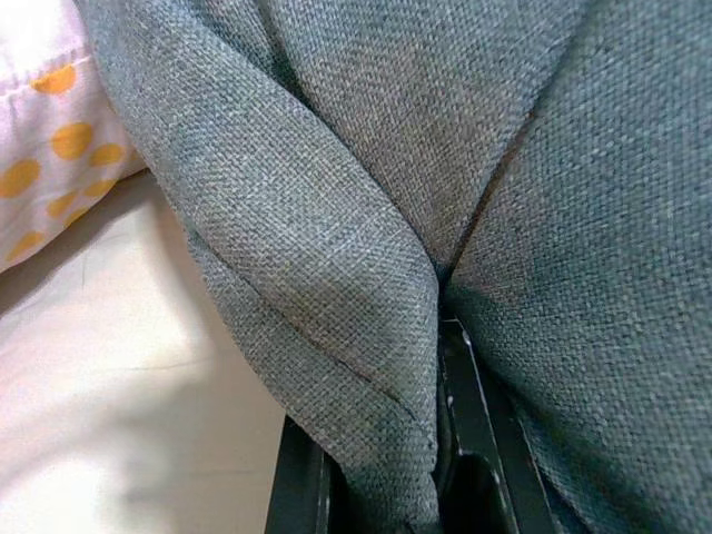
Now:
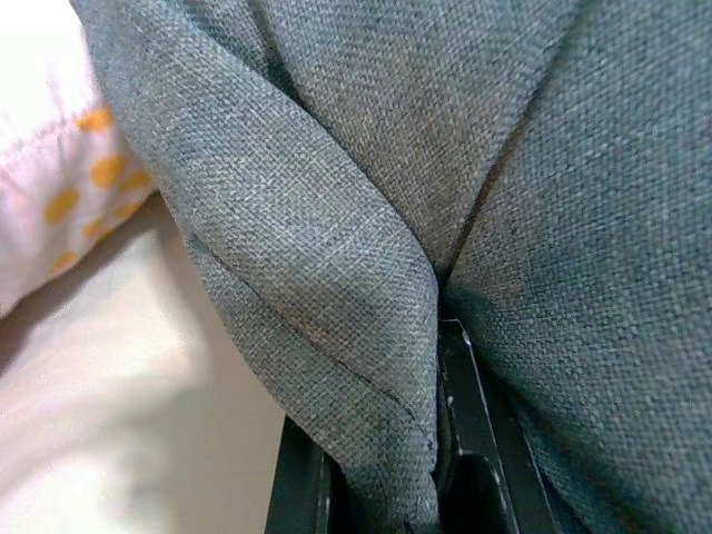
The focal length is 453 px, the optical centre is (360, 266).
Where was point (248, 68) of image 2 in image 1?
moved
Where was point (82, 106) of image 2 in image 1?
[38, 65]
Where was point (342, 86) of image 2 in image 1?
moved
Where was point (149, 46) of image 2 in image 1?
moved
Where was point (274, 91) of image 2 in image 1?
moved
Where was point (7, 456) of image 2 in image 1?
out of view
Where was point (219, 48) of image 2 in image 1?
moved
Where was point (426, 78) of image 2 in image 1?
moved
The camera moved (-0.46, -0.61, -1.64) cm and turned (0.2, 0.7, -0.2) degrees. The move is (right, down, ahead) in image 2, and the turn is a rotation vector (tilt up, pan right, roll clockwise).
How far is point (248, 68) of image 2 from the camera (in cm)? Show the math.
In image 1: it moved, so can't triangulate
Depth ≈ 6.7 cm
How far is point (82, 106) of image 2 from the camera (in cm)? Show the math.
In image 1: (38, 65)
Lens distortion: small
Corrected for the turn = (38, 65) rotated by (-0.2, -0.7, 0.2) degrees = (31, 64)
Shift in x = 31 − 82 = -51 px
Pixels from centre = 31 − 360 = -329 px
Depth = (focal length × move right − pixels from centre × move ahead) ÷ shift = (453 × (-0.46) − (-329) × (-1.64)) ÷ (-51) = (-208.38 − 539.56) ÷ (-51) = -747.94 ÷ (-51) = 14.7 cm
